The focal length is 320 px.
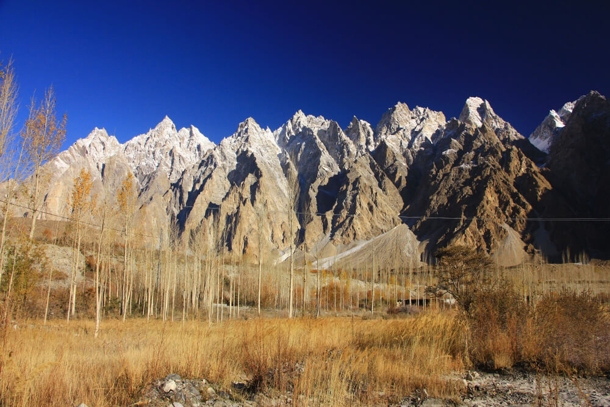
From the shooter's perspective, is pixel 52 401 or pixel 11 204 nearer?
pixel 52 401

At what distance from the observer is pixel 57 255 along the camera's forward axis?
121ft

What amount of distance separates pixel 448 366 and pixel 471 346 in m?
1.27

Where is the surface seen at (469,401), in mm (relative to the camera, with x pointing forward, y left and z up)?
(4434, -2250, -2705)

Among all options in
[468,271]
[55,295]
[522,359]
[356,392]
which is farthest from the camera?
[55,295]

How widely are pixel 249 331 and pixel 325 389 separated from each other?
3.04 meters

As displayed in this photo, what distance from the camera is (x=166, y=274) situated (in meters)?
29.5

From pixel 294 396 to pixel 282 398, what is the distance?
42.6 inches

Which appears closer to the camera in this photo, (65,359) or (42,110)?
(65,359)

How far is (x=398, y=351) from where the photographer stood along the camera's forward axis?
237 inches

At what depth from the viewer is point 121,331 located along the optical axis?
11.9 metres

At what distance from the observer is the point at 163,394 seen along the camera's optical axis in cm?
404

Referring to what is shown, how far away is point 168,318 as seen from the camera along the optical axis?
2708cm

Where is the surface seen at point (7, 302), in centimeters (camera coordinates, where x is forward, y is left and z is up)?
(394, 363, -120)

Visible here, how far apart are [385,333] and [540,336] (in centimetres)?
295

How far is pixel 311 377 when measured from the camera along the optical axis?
3982 millimetres

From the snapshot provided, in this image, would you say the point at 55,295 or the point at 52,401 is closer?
the point at 52,401

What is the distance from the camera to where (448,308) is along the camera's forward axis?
1258 cm

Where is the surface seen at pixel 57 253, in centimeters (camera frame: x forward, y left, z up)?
(3703, 2828, -572)

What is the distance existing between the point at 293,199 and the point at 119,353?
1204 centimetres

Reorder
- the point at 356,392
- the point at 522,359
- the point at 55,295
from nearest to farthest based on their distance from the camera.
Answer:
the point at 356,392
the point at 522,359
the point at 55,295

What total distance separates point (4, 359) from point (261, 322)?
208 inches

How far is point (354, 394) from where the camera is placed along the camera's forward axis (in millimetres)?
4059
